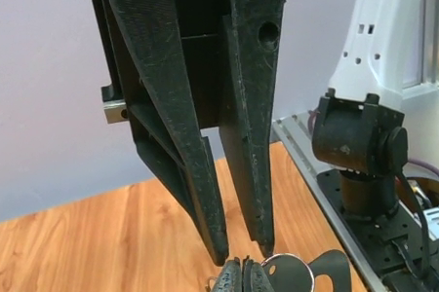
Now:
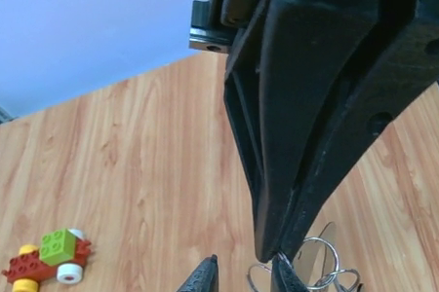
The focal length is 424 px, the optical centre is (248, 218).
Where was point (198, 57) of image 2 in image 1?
[109, 195]
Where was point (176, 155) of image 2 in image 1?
[75, 280]
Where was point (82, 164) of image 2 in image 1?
out of view
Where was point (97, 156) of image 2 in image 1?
out of view
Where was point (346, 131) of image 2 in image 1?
moved
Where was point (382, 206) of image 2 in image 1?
out of view
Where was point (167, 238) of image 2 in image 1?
out of view
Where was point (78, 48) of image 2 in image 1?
out of view
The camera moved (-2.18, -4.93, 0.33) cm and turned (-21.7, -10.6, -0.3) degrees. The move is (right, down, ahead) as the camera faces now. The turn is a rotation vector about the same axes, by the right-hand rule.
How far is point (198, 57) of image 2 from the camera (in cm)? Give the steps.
Same point in image 1: (109, 195)
Lens distortion: small
Without the rotation = (109, 195) rotated by (21.7, 10.6, 0.3) degrees = (184, 26)
Shift in y = 26 - 57 = -31 px
Pixels from centre = 26 - 218 = -192 px
Depth = (focal length * move down - pixels from centre * move ahead) / shift = (424 * (-4.93) - (-192) * 0.33) / (-31) = (-2090.32 - (-63.36)) / (-31) = -2026.96 / (-31) = 65.4 cm
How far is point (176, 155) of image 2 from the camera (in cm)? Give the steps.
Same point in image 1: (75, 280)
Lens distortion: small
Without the rotation = (75, 280) rotated by (21.7, 10.6, 0.3) degrees = (160, 117)
Shift in y = 117 - 155 = -38 px
Pixels from centre = 117 - 218 = -101 px
Depth = (focal length * move down - pixels from centre * move ahead) / shift = (424 * (-4.93) - (-101) * 0.33) / (-38) = (-2090.32 - (-33.33)) / (-38) = -2056.99 / (-38) = 54.1 cm
